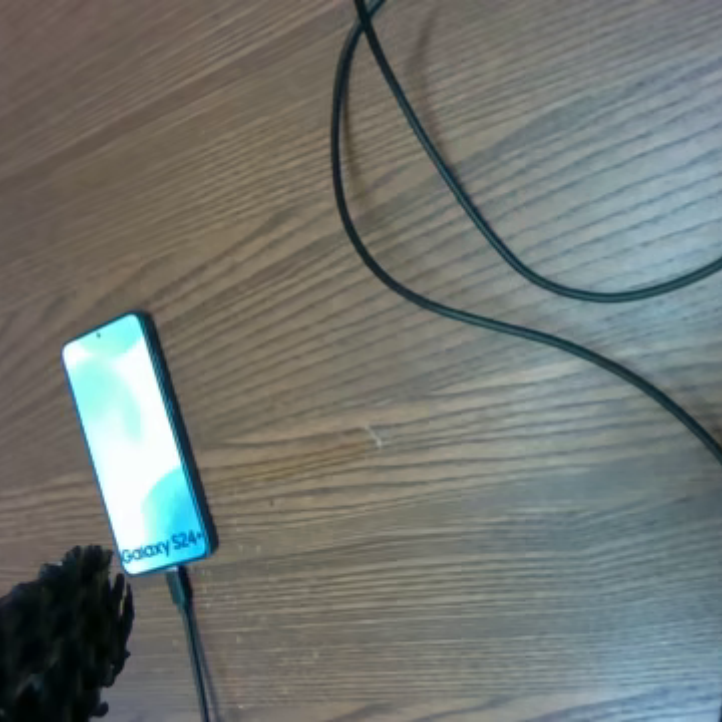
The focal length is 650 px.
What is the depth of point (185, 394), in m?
0.401
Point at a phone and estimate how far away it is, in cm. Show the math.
Pixel: (115, 370)
Opposite edges: (103, 325), (172, 563)
Span in the image = √((172 − 103)² + (563 − 325)²) = 248 px
True span ≈ 15.6 cm
Distance = focal length × true span ÷ span in the image = 650 × 15.6 ÷ 248 = 40.9 cm
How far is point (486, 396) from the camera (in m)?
0.335
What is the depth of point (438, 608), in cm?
35.0
